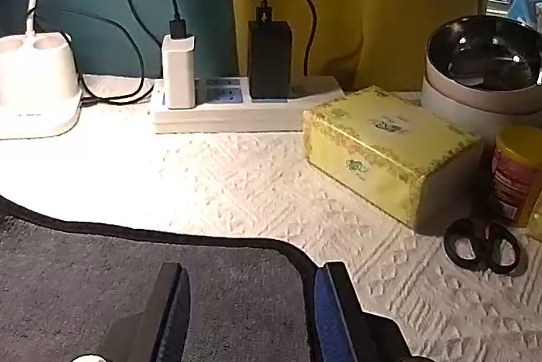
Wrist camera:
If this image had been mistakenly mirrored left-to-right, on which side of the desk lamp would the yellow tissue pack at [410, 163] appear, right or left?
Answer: left
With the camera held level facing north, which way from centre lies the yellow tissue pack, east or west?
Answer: east
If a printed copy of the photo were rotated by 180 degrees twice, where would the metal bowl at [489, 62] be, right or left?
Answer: right
